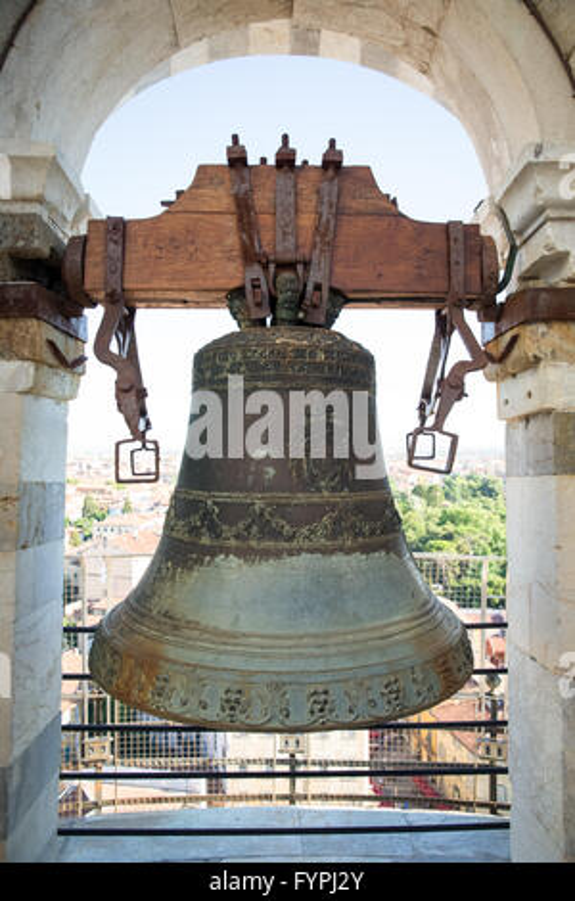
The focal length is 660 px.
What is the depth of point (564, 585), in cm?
226.9
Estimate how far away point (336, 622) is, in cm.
164.9
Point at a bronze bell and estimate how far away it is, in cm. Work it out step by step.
Location: (282, 566)
Opposite edges: (282, 324), (282, 731)
Apparent span = 731 - 324 = 407 px
Actual span: about 105.3 cm
Depth = focal length * actual span / apparent span = 660 * 105.3 / 407 = 170.8 cm
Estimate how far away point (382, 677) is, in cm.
156.9
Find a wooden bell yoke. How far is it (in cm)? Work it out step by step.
Location: (275, 242)
Opposite edges: (64, 261), (497, 273)
Apparent span = sqrt((497 - 64)^2 + (273 - 261)^2) = 433 px
Actual span: about 137.4 cm
Depth = focal length * actual span / apparent span = 660 * 137.4 / 433 = 209.4 cm
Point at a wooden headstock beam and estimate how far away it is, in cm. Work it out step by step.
Location: (359, 246)
Opposite edges: (87, 242), (493, 250)
Apparent span = sqrt((493 - 87)^2 + (250 - 242)^2) = 406 px
Actual span: about 129.9 cm
Depth = focal length * actual span / apparent span = 660 * 129.9 / 406 = 211.2 cm
